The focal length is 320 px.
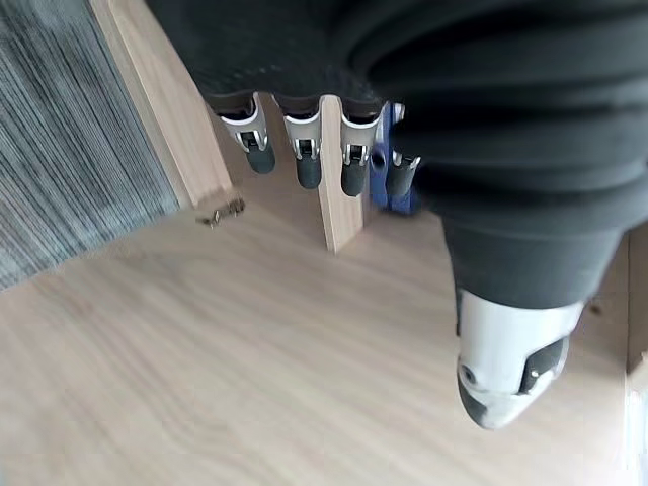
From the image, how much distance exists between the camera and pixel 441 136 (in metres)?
0.054

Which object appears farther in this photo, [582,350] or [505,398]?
[582,350]

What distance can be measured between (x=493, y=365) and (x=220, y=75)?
0.098 m

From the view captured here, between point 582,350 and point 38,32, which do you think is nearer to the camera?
point 582,350

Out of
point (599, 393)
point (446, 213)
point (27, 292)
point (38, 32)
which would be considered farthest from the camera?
point (27, 292)

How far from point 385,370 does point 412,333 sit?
6.0 cm

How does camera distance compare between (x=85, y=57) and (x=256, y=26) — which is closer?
(x=256, y=26)

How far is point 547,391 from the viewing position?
33.7 cm

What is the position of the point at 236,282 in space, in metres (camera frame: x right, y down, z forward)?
(-0.155, 0.036, 0.516)

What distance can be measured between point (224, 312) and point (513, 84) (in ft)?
1.589

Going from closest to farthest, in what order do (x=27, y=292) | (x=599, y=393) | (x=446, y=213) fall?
(x=446, y=213)
(x=599, y=393)
(x=27, y=292)

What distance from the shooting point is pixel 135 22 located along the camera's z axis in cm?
51.5

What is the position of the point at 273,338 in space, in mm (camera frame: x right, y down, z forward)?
(-79, 107, 434)

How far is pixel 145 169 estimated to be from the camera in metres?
0.655

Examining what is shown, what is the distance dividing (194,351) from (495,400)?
0.439 m

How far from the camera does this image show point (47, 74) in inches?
19.34

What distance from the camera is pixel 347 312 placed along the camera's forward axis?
44.1 cm

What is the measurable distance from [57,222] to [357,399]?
60.1 cm

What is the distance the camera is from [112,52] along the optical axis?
21.00 inches

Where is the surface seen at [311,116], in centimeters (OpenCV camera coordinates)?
(-0.9, -6.7, 14.6)

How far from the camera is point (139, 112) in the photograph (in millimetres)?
596

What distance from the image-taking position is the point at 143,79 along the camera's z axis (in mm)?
549

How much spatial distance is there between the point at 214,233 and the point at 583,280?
24.83 inches
